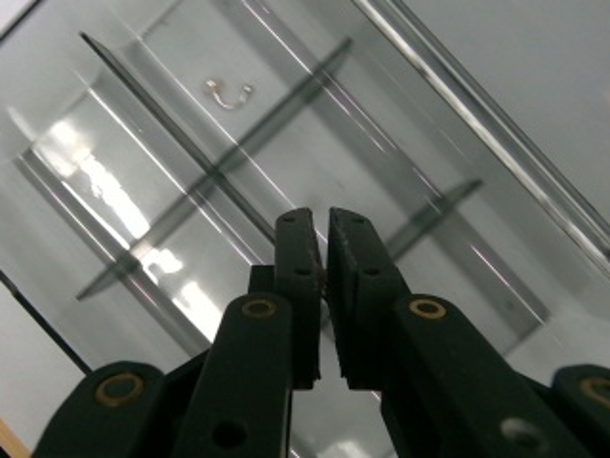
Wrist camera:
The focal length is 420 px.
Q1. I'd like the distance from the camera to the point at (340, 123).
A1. 15.0 cm

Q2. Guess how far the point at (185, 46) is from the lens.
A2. 14.8 cm

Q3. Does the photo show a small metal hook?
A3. yep

